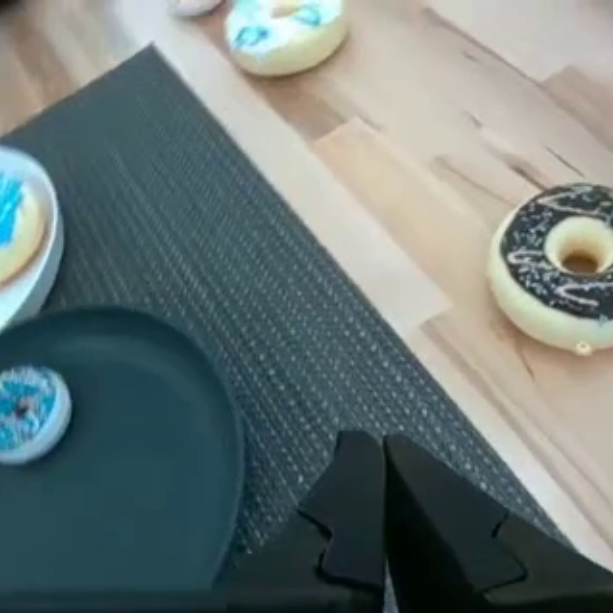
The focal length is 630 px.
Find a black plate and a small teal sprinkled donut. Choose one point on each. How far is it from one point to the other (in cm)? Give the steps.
Black plate: at (108, 517), depth: about 28.8 cm
Small teal sprinkled donut: at (25, 400), depth: about 31.5 cm
Offset in the image plane: about 7.3 cm
Depth offset = 31.5 - 28.8 = 2.7 cm
Total distance = sqrt(offset in the image plane^2 + depth offset^2) = sqrt(7.3^2 + 2.7^2) = 7.8 cm
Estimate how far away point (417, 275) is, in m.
0.32
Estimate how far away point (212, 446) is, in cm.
28.6
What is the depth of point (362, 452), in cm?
9.7
